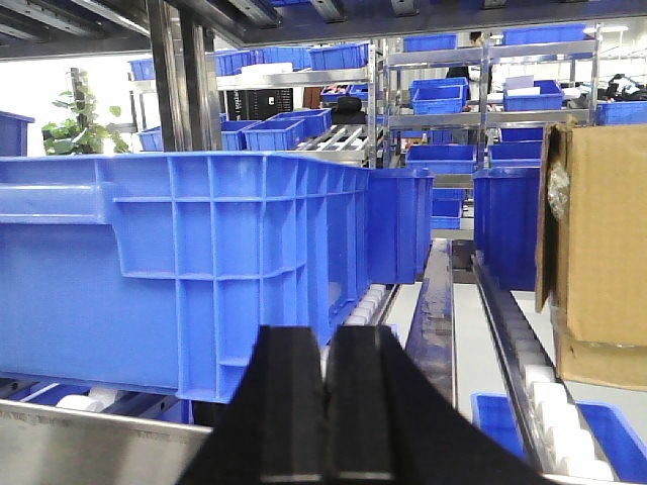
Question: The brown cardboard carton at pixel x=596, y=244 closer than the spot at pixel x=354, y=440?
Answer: No

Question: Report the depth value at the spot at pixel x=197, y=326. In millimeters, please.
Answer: I'd estimate 343 millimeters.

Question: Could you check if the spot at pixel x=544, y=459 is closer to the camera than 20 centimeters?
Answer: No

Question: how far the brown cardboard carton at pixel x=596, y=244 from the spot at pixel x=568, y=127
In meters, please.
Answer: I'd say 0.09 meters.

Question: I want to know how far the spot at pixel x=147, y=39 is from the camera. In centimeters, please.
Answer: Looks like 112 centimeters.

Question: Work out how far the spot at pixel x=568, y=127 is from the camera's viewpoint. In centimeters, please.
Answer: I'd say 38 centimeters.

